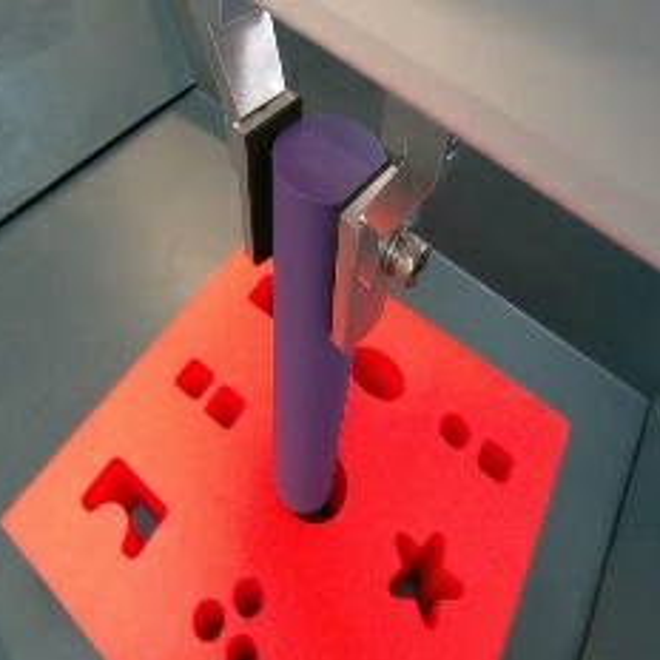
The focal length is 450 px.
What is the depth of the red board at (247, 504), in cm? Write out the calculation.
Actual size ≈ 24.7 cm
Endpoints: (66, 446), (518, 591)
Apparent size = sqrt((518 - 66)^2 + (591 - 446)^2) = 475 px
Distance from the camera = focal length * actual size / apparent size = 450 * 24.7 / 475 = 23.4 cm
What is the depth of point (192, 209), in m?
0.413
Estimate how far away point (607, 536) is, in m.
0.288
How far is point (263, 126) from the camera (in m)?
0.131
